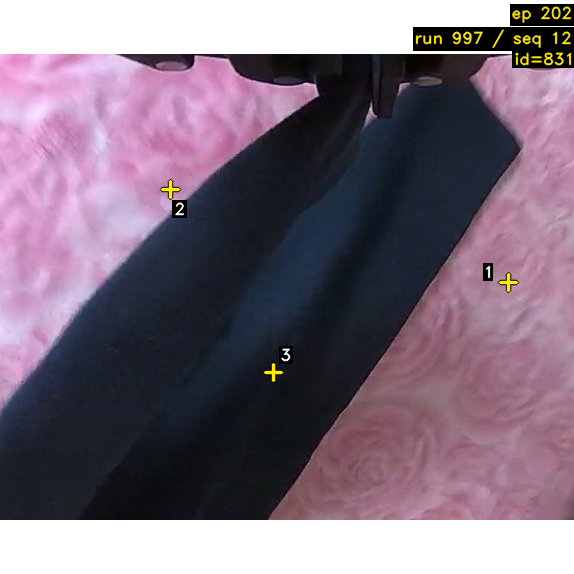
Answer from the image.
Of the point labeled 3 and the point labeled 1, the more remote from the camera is the point labeled 1.
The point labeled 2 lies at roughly 326mm from the camera.
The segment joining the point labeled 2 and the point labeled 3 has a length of 136mm.
